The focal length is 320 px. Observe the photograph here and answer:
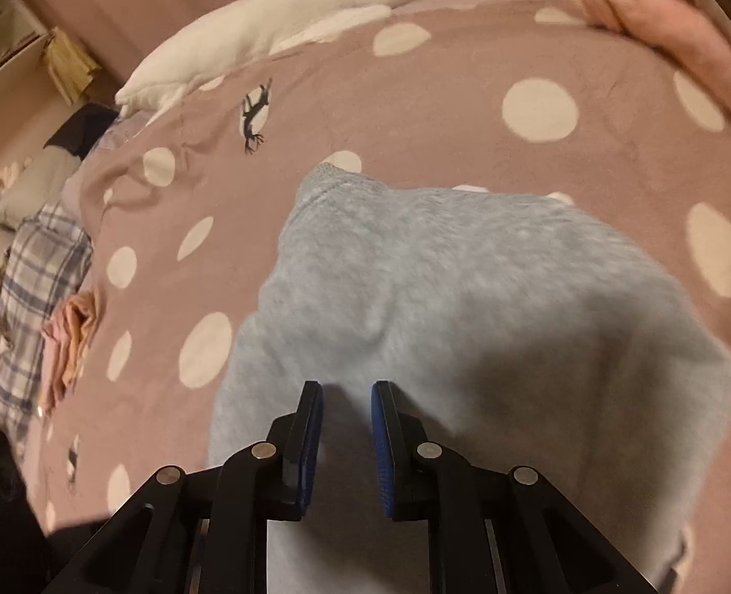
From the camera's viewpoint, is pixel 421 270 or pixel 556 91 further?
pixel 556 91

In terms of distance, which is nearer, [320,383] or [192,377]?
[320,383]

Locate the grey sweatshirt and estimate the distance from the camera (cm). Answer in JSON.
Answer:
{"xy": [481, 292], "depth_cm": 9.5}

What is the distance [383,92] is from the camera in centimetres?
25.6

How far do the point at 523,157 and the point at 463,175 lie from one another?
0.156 ft

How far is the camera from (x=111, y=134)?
0.670 m

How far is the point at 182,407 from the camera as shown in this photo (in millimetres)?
205

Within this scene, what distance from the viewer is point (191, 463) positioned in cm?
17.4

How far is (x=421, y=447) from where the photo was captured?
7.5 cm

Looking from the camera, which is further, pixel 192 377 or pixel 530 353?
pixel 192 377

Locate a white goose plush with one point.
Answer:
[300,24]

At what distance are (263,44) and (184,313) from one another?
0.444m

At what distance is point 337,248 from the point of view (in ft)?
0.427

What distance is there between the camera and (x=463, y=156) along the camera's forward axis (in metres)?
0.213

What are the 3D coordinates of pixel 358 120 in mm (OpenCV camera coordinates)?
(-5, -168, 268)

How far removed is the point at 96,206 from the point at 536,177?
694 mm

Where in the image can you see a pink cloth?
(57,343)

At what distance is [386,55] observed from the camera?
255 millimetres

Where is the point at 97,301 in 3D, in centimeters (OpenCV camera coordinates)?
(-44.7, 0.1, 39.2)

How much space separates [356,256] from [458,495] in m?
0.093
